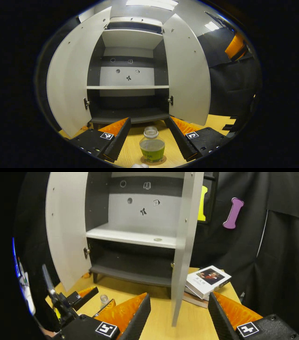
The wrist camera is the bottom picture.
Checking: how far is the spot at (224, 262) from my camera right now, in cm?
Roughly 104.0 centimetres from the viewpoint.
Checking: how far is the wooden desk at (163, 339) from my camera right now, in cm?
Roughly 38.4 centimetres from the viewpoint.
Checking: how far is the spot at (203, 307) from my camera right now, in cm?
Roughly 53.2 centimetres from the viewpoint.
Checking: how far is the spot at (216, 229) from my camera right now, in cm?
Roughly 90.8 centimetres from the viewpoint.
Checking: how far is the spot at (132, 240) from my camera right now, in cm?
Roughly 48.2 centimetres from the viewpoint.
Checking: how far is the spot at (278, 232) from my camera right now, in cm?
Roughly 60.9 centimetres from the viewpoint.
